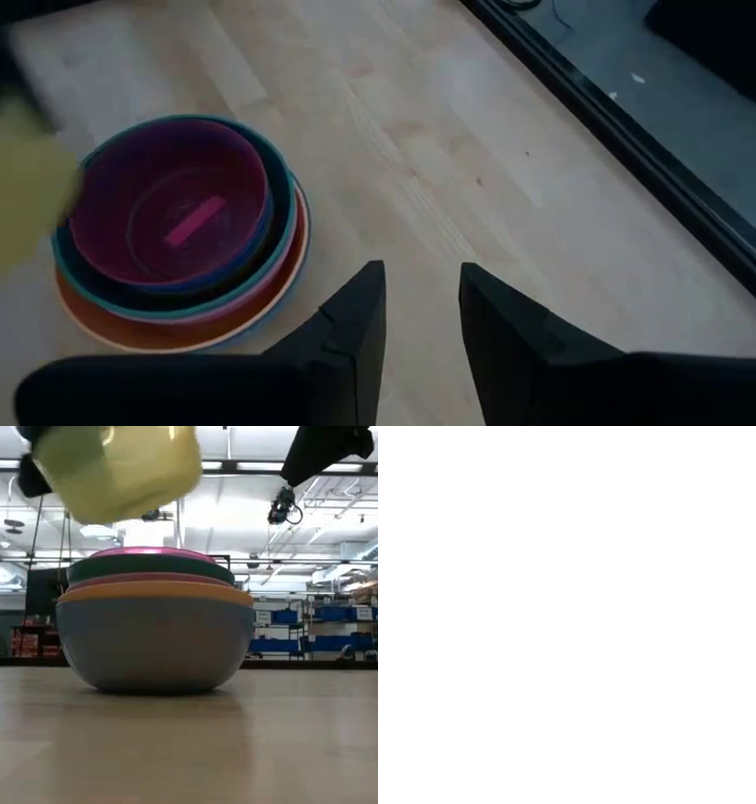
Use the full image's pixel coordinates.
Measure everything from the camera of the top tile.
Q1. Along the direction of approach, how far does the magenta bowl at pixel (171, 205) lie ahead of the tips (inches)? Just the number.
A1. 6.8

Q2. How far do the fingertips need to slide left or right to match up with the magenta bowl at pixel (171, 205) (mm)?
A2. left 167

